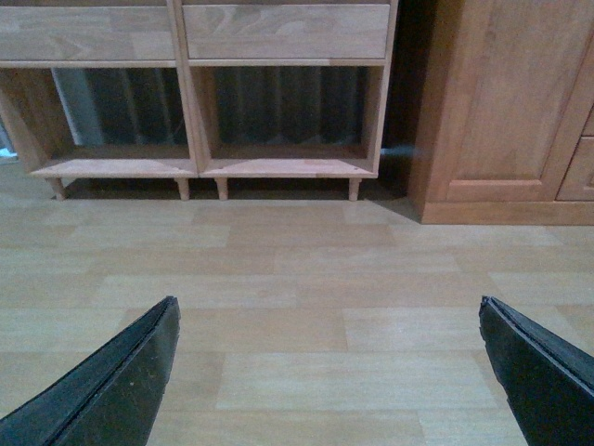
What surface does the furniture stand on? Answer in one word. Floor
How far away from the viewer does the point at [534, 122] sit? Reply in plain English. The point at [534, 122] sits about 104.3 cm away.
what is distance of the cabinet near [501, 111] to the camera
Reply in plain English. That's 103.1 cm.
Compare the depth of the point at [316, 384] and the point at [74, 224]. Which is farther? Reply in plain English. Looks like the point at [74, 224].
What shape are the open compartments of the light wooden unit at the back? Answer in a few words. Rectangular
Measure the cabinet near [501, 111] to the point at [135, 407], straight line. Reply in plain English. About 118.9 cm, straight-line.
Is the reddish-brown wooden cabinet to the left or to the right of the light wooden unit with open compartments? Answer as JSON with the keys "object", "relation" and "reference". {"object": "reddish-brown wooden cabinet", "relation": "right of", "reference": "light wooden unit with open compartments"}
